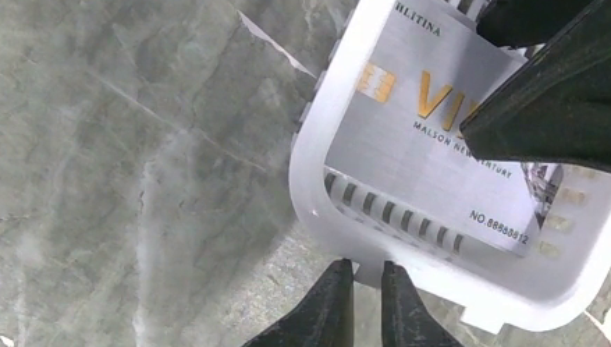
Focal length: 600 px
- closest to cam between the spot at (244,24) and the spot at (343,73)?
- Out of the spot at (244,24) and the spot at (343,73), closest to the camera is the spot at (343,73).
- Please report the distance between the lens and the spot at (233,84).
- Looking through the camera, the spot at (233,84) is about 0.173 m away.
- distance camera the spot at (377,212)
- In this image, the depth of the spot at (377,212) is roughly 0.172 m.
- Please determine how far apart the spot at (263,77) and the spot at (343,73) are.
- A string stretched from the spot at (263,77) to the spot at (343,73) would measure 0.042 m.
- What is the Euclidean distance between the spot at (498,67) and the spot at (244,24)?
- The straight-line distance between the spot at (498,67) and the spot at (244,24) is 0.077 m.
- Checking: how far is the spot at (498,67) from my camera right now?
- The distance from the camera to the spot at (498,67) is 0.180 m.
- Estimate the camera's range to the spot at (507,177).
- In camera coordinates, the spot at (507,177) has a depth of 0.183 m.
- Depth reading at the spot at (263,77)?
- The spot at (263,77) is at a depth of 0.175 m.
